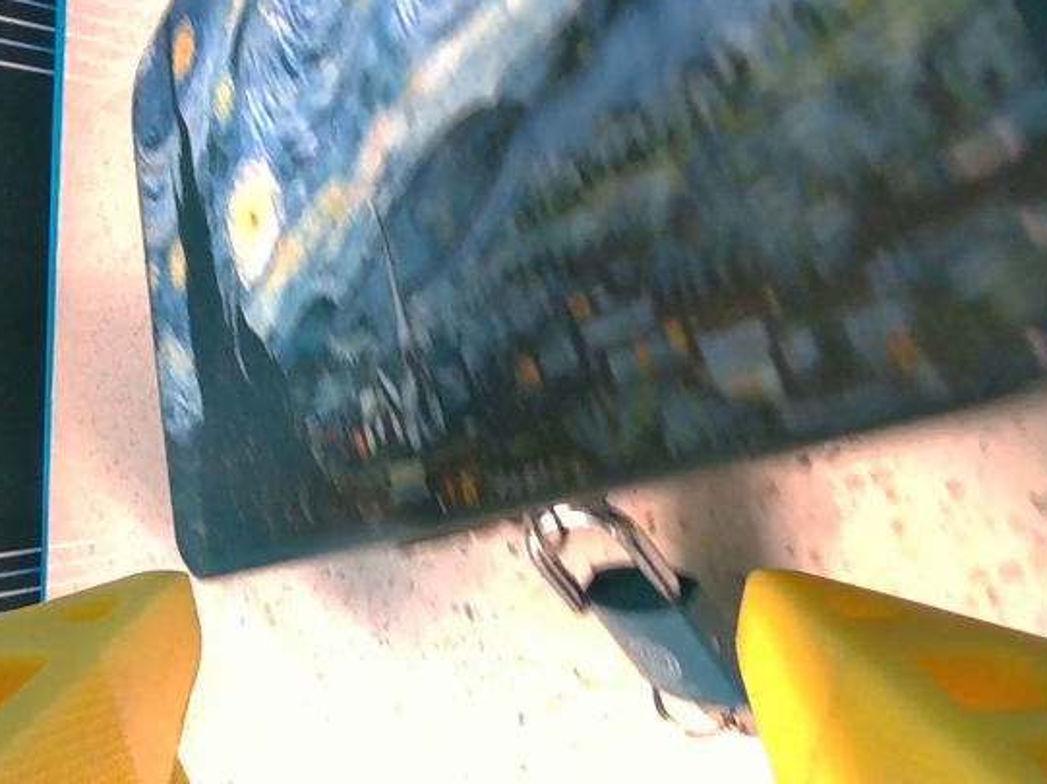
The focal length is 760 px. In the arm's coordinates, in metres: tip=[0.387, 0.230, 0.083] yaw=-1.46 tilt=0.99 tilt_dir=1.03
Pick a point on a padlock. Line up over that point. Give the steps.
Padlock: at (666, 624)
Spot straight below the gripper: (770, 531)
Gap right in the picture: about -0.005 m
Gap up in the picture: about -0.012 m
Picture right, in the arm's axes = (cos(yaw), sin(yaw)) = (cos(-1.46), sin(-1.46)) = (0.111, -0.994)
Picture up, in the arm's axes = (-sin(yaw), cos(yaw)) = (0.994, 0.111)
Move = gap right * picture right + gap up * picture up = -0.005 * (0.111, -0.994) + (-0.012) * (0.994, 0.111) = (-0.012, 0.004) m
Target = tip + move = (0.387, 0.230) + (-0.012, 0.004) = (0.375, 0.234) m
Length of the move = sqrt((-0.012)^2 + 0.004^2) = 0.013 m
Lined up before moving (within 0.02 m)? 0.013 < 0.02, so yes
